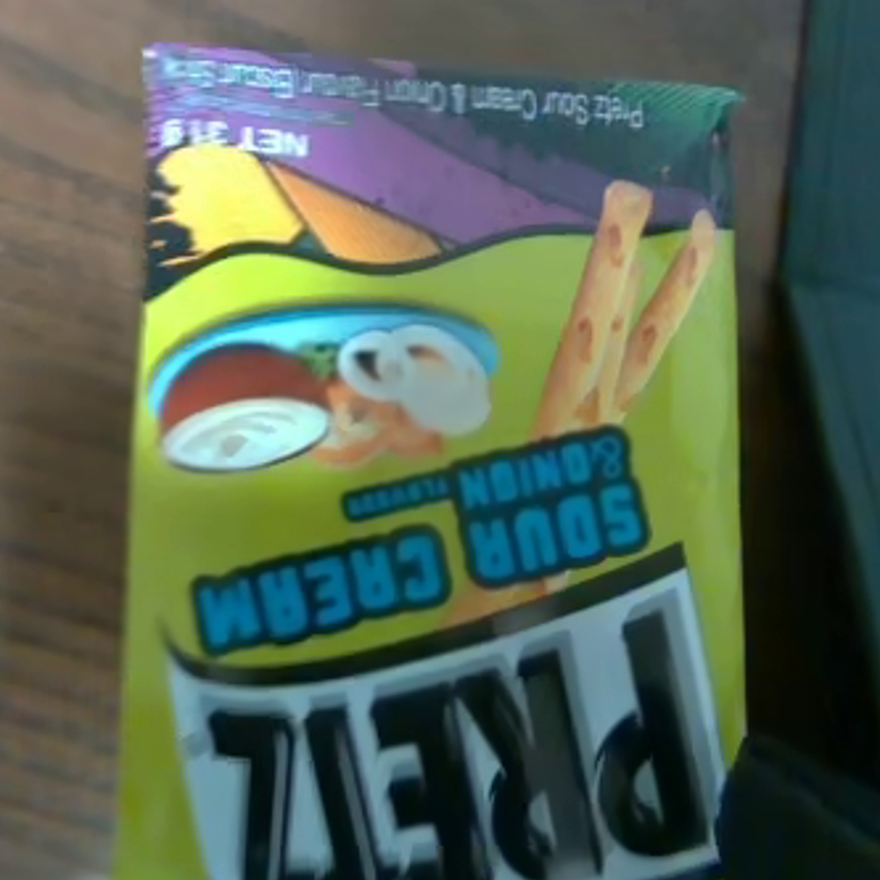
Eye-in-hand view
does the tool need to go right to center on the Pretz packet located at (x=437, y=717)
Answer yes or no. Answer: yes
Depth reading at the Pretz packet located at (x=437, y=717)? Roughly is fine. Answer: About 10 centimetres from the camera.
